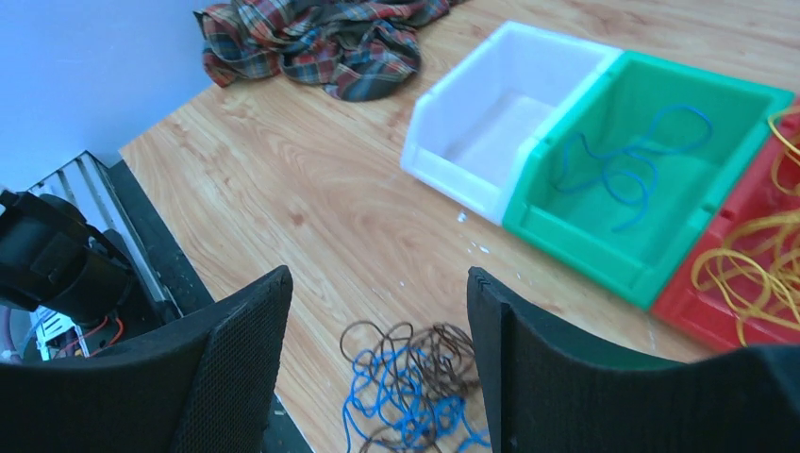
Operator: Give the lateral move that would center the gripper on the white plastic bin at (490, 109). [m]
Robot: 0.109 right
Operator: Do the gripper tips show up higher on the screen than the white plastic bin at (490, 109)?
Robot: no
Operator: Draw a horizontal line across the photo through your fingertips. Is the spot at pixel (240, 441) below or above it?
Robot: below
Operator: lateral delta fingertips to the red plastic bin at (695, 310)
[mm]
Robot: 196 right
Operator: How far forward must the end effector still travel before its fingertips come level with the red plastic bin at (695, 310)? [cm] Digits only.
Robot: 4.2
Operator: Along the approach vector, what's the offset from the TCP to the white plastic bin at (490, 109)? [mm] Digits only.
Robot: 309
